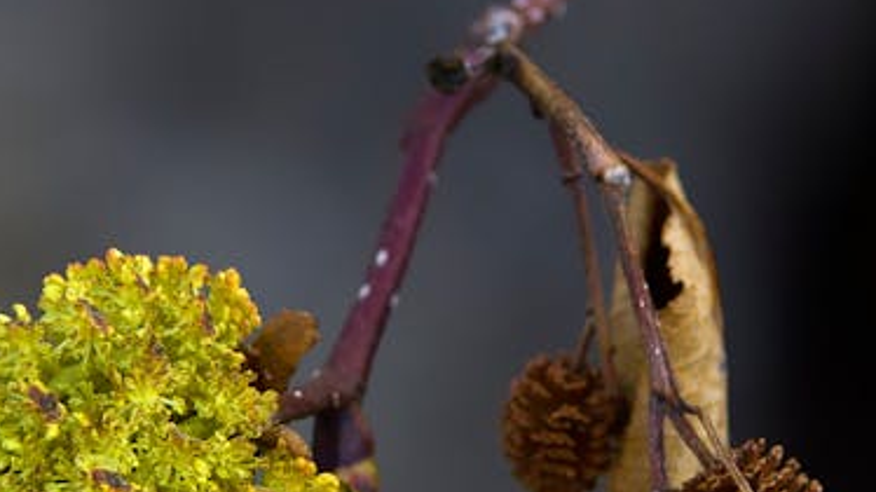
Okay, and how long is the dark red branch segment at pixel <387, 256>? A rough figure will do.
3 cm.
